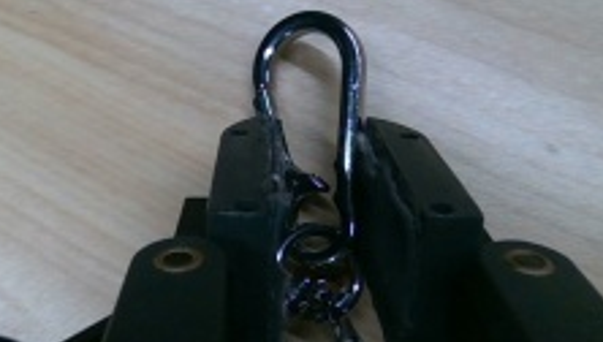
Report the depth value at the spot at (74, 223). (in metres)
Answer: 0.109 m
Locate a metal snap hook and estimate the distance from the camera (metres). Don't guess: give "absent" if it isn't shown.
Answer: (311, 69), 0.115 m
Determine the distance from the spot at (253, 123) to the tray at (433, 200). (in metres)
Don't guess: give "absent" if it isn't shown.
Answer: absent
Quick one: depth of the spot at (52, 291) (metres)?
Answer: 0.107 m
